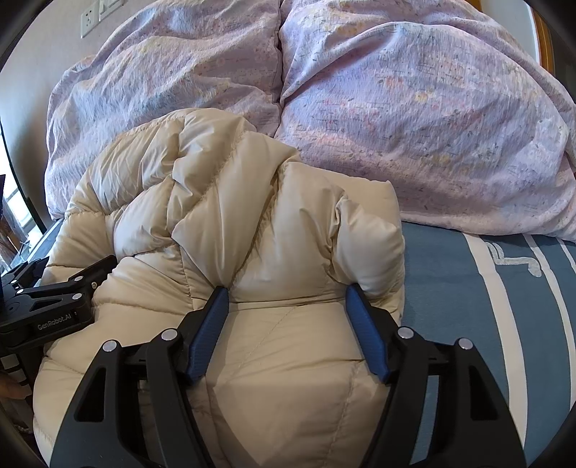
Give me the depth of the surface at [296, 107]. -> Approx. 0.220 metres
Of the surface at [200, 323] and the bed near [468, 288], is the latter farther from the camera? -> Yes
Please report the distance between the lens and the surface at [334, 223]. -> Approx. 0.098 metres
What is the distance between the camera and the surface at [158, 265]? -> Approx. 0.108 metres
How far would I have to move to get from the bed near [468, 288] to the surface at [200, 323] in a straight line? -> Approx. 0.205 metres
What's the range from the camera to the surface at [406, 347]? -> Approx. 0.063 metres
What is the distance between the camera and the surface at [290, 70]? -> Approx. 0.199 metres
distance from camera to the surface at [442, 84]? -> Approx. 0.130 metres
